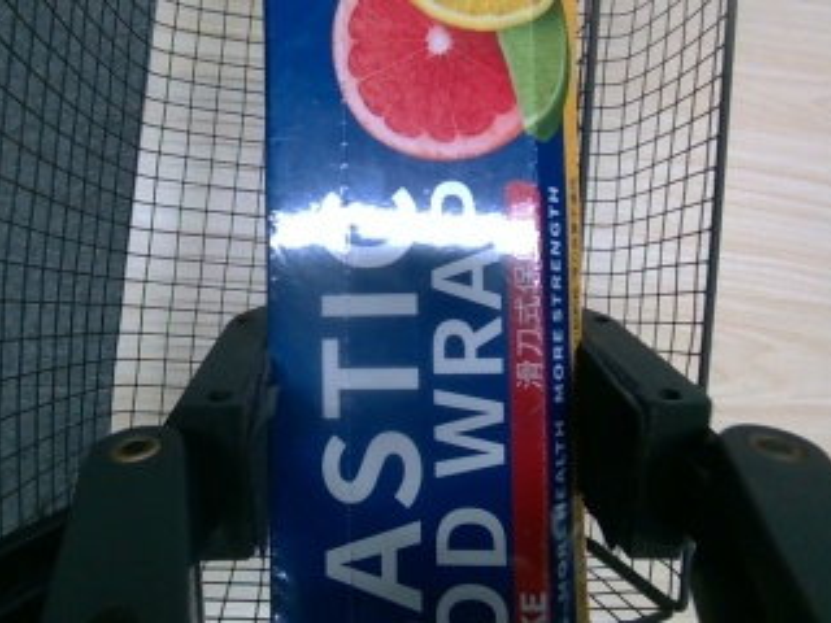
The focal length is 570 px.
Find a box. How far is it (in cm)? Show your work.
Location: (424, 185)
Edge pixels: (271, 312), (572, 309)
Apparent size = sqrt((572 - 271)^2 + (312 - 309)^2) = 301 px
True size ≈ 4.5 cm
Depth = focal length * true size / apparent size = 570 * 4.5 / 301 = 8.5 cm
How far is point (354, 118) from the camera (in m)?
0.085
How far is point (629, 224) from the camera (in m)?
0.346
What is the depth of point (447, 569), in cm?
8.2
